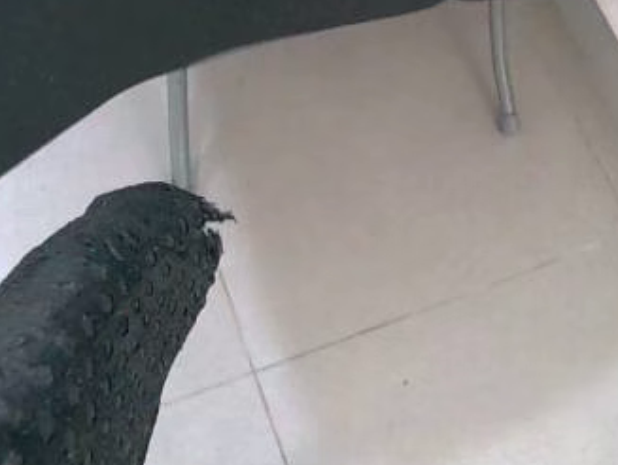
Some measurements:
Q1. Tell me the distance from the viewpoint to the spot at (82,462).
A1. Its depth is about 0.070 m.

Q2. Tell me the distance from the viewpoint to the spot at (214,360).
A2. Its depth is about 0.837 m.

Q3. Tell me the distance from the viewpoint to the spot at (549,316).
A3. Its depth is about 0.979 m.

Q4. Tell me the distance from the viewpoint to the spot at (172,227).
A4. Its depth is about 0.089 m.

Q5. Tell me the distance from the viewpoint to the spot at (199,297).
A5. Its depth is about 0.101 m.

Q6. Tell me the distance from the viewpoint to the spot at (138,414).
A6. Its depth is about 0.083 m.

